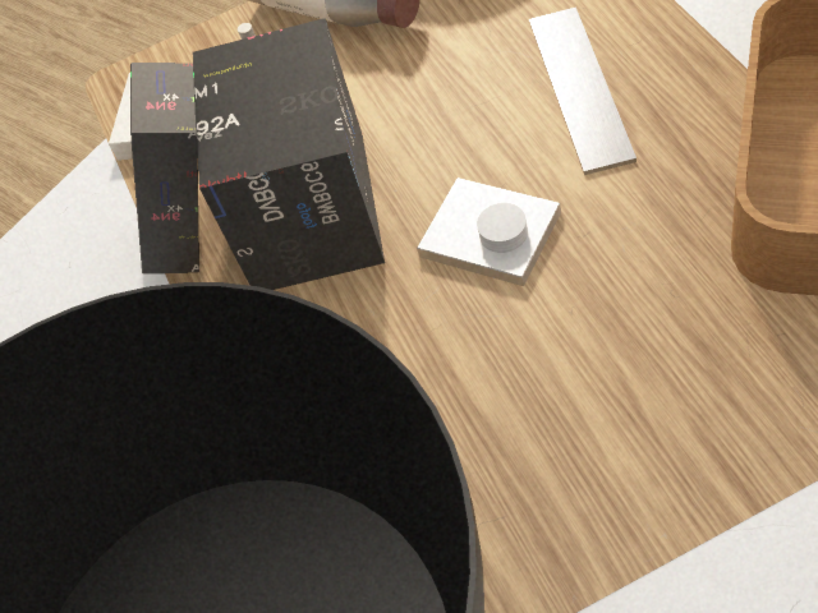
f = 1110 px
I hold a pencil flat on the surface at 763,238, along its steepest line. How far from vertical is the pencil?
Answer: 0 degrees
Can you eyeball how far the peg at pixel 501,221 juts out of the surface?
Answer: 1 cm
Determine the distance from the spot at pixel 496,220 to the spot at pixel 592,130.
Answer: 9 cm
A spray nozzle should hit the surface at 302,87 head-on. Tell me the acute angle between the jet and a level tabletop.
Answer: 90 degrees
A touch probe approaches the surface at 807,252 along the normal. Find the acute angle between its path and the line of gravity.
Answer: 90 degrees
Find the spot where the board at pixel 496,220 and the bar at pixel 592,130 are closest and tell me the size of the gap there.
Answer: 3 cm
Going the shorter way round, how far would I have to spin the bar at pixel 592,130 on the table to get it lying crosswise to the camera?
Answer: 80 degrees
